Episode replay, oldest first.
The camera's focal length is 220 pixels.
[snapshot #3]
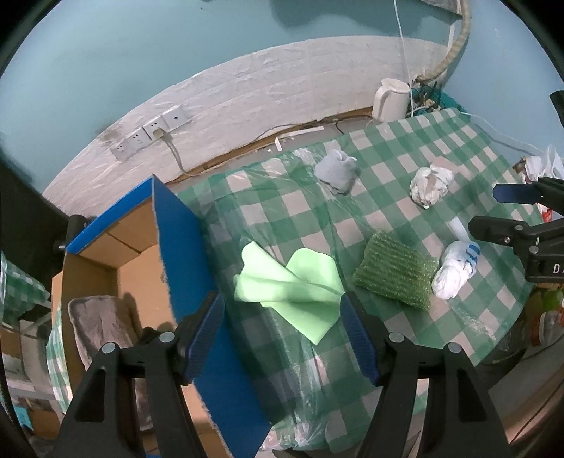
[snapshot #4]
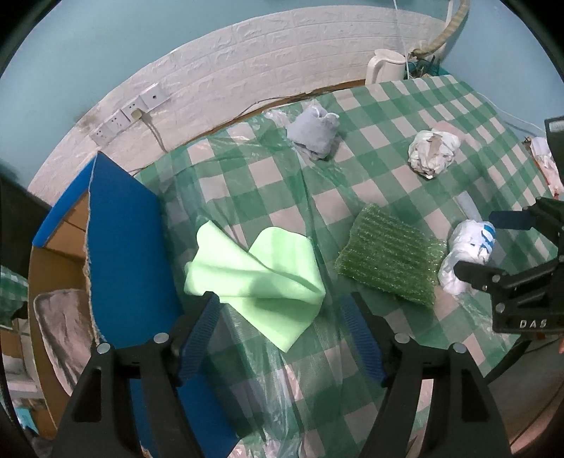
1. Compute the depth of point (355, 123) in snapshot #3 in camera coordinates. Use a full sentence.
The distance between the camera and point (355, 123) in snapshot #3 comes out to 852 mm.
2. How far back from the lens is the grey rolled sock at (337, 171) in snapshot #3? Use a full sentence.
Along the camera's viewing axis, the grey rolled sock at (337, 171) in snapshot #3 is 252 mm out.
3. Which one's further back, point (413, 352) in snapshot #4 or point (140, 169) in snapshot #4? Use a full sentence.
Between point (413, 352) in snapshot #4 and point (140, 169) in snapshot #4, the one lying at greater depth is point (140, 169) in snapshot #4.
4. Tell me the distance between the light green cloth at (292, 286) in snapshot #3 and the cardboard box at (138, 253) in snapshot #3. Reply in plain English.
Straight-line distance, the light green cloth at (292, 286) in snapshot #3 to the cardboard box at (138, 253) in snapshot #3: 265 mm.
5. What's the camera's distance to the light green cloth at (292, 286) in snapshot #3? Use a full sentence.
The distance from the camera to the light green cloth at (292, 286) in snapshot #3 is 223 mm.
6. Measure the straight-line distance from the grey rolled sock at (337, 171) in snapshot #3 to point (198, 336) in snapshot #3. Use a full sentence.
The straight-line distance between the grey rolled sock at (337, 171) in snapshot #3 and point (198, 336) in snapshot #3 is 237 mm.
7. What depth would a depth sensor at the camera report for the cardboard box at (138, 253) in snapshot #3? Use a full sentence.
The cardboard box at (138, 253) in snapshot #3 sits 305 mm from the camera.
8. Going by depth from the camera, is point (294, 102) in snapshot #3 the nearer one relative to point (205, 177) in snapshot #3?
yes
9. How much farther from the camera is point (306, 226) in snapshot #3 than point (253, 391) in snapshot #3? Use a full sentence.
Taking point (253, 391) in snapshot #3 as the reference, point (306, 226) in snapshot #3 is farther away by 84 mm.
